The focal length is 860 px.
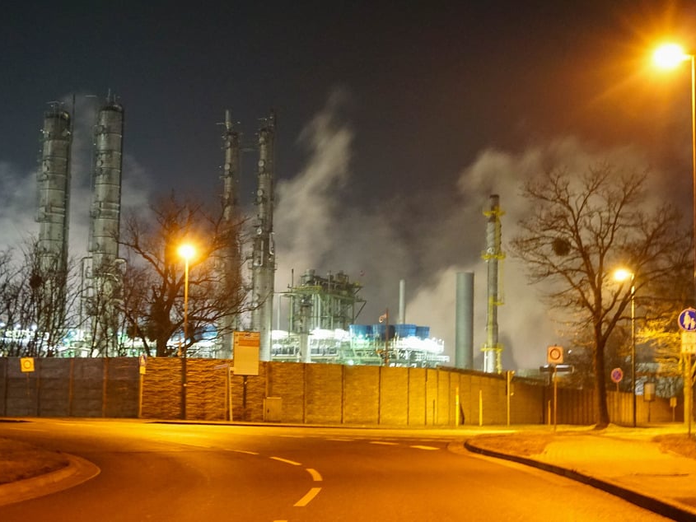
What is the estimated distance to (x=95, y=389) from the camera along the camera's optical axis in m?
39.3

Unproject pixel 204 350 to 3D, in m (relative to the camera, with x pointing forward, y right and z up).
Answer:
(77.76, -12.93, -8.06)

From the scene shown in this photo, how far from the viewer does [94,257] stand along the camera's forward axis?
69837mm

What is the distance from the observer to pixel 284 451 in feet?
69.5

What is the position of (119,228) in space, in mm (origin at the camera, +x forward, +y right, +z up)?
(69741, -18546, 2634)

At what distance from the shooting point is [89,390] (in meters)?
39.4

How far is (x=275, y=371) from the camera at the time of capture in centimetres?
4105

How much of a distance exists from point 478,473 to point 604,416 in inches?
899

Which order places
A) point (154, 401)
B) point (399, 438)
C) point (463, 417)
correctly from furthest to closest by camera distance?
point (463, 417)
point (154, 401)
point (399, 438)

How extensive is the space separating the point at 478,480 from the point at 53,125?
64693 mm

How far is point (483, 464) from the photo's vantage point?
18.3m

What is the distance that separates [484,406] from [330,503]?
44829 millimetres

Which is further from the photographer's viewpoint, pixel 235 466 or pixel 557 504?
pixel 235 466

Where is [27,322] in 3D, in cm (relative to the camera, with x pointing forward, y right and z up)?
(6522, -2430, -466)

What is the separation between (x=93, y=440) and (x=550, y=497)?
1482 cm

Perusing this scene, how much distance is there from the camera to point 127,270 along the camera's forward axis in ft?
195

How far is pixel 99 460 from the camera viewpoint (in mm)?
18301

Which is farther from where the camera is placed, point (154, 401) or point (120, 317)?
point (120, 317)

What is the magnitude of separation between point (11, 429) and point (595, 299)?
22507mm

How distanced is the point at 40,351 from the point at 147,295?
15.2 m

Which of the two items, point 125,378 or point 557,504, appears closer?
point 557,504

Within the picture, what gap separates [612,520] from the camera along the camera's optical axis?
1072 centimetres

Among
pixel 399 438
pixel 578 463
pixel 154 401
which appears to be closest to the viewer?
pixel 578 463
